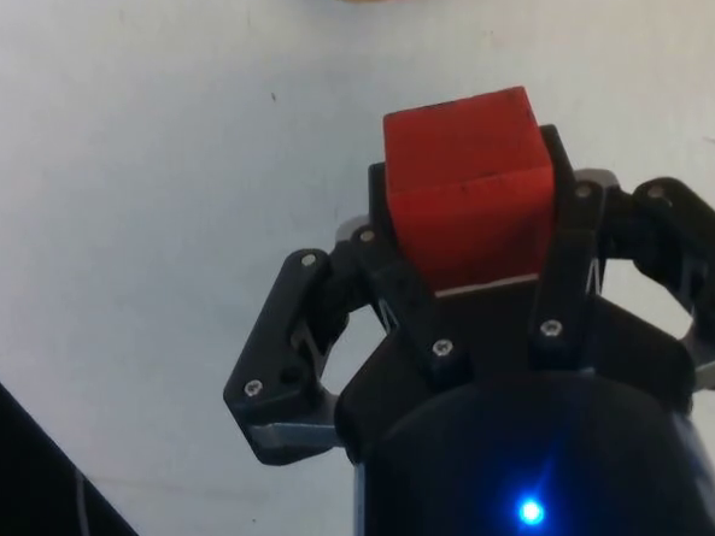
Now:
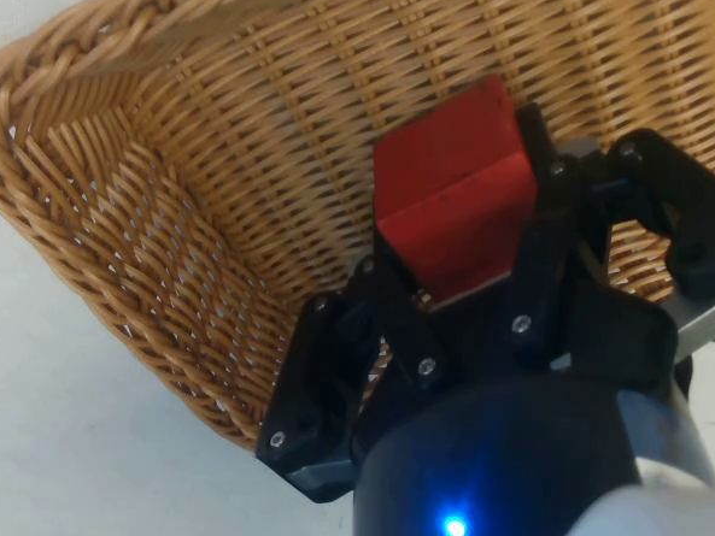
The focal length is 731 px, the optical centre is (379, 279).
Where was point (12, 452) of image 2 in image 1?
[33, 38]
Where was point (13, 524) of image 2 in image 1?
[9, 147]
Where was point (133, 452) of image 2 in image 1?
[155, 64]
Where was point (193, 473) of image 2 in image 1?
[208, 109]
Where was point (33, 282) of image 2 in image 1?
out of view
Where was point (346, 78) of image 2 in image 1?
out of view
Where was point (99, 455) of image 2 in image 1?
[120, 61]
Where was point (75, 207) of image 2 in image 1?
out of view
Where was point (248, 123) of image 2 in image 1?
out of view
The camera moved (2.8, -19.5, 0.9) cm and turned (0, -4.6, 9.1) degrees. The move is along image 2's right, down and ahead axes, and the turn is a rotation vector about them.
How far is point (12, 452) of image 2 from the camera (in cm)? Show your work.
In image 1: (33, 38)
Lens distortion: small
Corrected for the turn = (33, 38) rotated by (0, 4.6, -9.1) degrees = (70, 98)
Disparity in y = 98 - 452 = -354 px
Pixels from centre = 98 - 279 = -181 px
Depth = (focal length × move down - pixels from centre × move ahead) / disparity = (731 × (-19.5) - (-181) × 0.9) / (-354) = (-14254.5 - (-162.9)) / (-354) = -14091.6 / (-354) = 39.8 cm
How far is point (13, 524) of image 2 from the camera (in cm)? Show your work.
In image 1: (9, 147)
Lens distortion: small
Corrected for the turn = (9, 147) rotated by (0, 4.6, -9.1) degrees = (64, 205)
Disparity in y = 205 - 524 = -319 px
Pixels from centre = 205 - 279 = -74 px
Depth = (focal length × move down - pixels from centre × move ahead) / disparity = (731 × (-19.5) - (-74) × 0.9) / (-319) = (-14254.5 - (-66.6)) / (-319) = -14187.9 / (-319) = 44.5 cm
